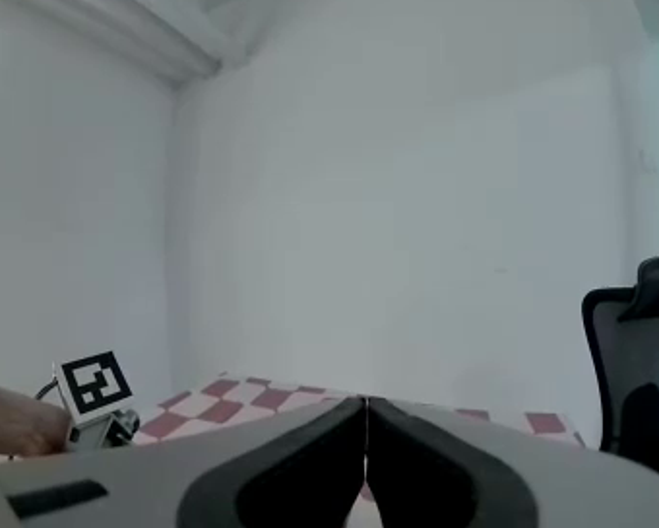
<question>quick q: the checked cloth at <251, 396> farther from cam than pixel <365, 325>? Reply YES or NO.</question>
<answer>NO</answer>
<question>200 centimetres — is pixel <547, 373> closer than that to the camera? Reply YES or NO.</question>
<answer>YES</answer>
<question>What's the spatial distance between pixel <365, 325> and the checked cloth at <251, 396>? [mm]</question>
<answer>approx. 662 millimetres</answer>
